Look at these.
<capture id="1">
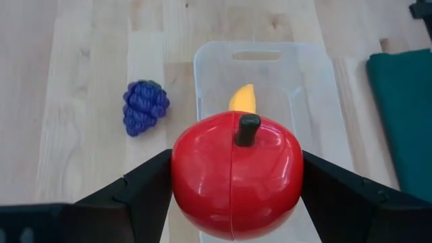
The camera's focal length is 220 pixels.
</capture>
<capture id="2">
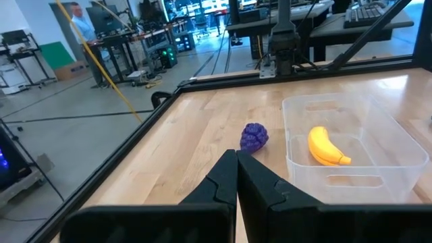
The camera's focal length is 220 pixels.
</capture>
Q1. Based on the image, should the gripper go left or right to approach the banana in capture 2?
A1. right

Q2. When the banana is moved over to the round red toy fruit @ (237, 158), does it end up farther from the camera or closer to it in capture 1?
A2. closer

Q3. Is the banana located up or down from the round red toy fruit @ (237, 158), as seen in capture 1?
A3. up

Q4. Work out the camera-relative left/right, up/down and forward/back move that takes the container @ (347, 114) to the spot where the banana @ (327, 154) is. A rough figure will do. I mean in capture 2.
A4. left: 77 mm, down: 63 mm, back: 81 mm

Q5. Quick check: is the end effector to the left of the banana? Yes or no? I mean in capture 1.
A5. yes

